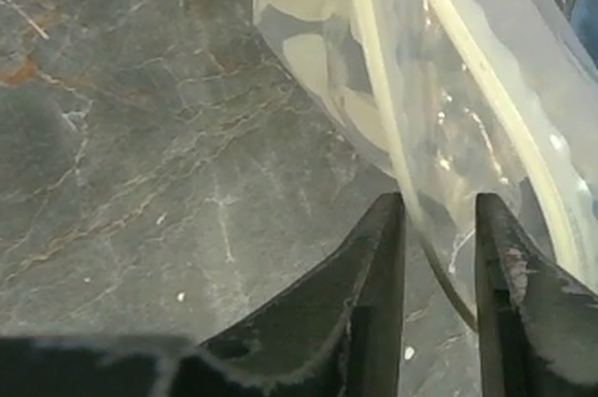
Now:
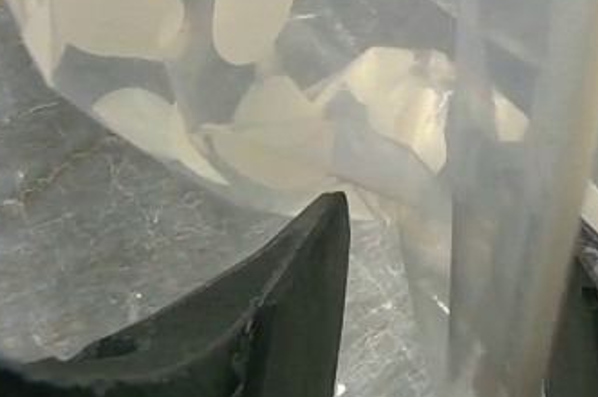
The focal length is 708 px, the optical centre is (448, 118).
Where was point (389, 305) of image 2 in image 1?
out of view
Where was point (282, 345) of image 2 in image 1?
on the gripper
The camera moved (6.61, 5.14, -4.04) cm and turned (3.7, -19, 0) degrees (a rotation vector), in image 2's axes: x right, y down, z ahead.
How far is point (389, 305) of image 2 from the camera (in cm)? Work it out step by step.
In image 1: out of view, so can't triangulate
Depth by eye ≈ 31.5 cm
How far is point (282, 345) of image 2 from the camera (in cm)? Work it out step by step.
In image 1: it moves with the camera, so can't triangulate
Depth by eye ≈ 9.0 cm
